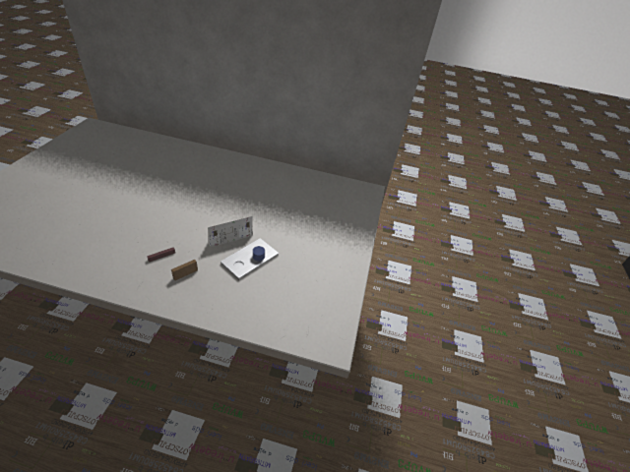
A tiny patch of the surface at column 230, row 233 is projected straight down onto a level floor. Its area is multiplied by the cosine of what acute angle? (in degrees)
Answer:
approx. 90°
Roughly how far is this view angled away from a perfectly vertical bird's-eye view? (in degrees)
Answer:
approx. 47°
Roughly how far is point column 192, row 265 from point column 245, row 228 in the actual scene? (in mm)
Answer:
approx. 168 millimeters
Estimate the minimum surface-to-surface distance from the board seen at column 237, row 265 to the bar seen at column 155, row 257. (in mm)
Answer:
approx. 115 millimeters
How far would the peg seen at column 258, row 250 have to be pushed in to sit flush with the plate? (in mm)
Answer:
approx. 21 millimeters
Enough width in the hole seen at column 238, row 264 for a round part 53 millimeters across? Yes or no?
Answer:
no
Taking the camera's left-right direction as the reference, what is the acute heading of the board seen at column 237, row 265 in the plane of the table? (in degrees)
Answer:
approx. 47°
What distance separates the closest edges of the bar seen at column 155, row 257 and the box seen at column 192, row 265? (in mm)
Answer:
approx. 71 millimeters
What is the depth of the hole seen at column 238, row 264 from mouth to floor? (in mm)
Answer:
approx. 3 millimeters
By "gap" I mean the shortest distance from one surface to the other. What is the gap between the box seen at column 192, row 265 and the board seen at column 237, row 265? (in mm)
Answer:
approx. 54 millimeters
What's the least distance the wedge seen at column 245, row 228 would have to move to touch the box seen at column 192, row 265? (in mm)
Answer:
approx. 74 millimeters
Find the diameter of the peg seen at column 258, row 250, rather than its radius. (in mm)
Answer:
approx. 31 millimeters
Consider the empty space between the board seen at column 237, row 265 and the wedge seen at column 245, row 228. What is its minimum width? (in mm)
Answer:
approx. 27 millimeters
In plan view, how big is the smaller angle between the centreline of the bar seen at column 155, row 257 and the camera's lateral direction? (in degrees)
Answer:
approx. 35°
